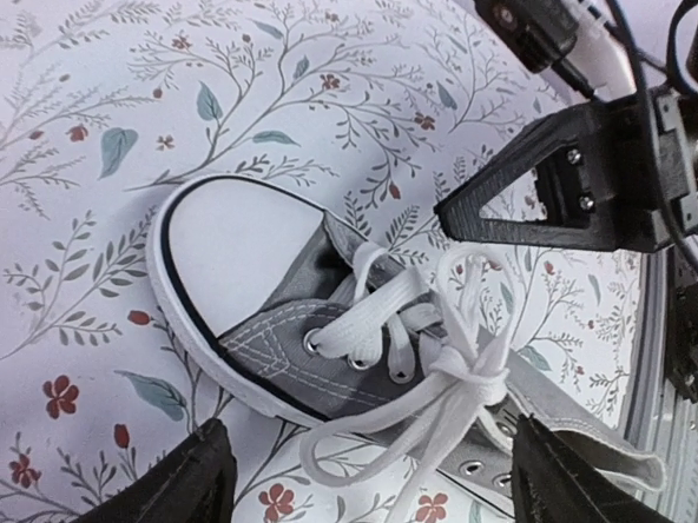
What distance along the pointing axis separates the jaws from the shoe @ (278, 298)? Answer in a sentence.
=> Along the tool axis, the shoe @ (278, 298) sits beyond the tool tip by 0.048 m.
the move, not forward, that aims the claw at the shoe @ (278, 298)? Answer in a sentence.
=> The alignment correction needed for the shoe @ (278, 298) in the gripper frame is 0.032 m to the left and 0.012 m up.
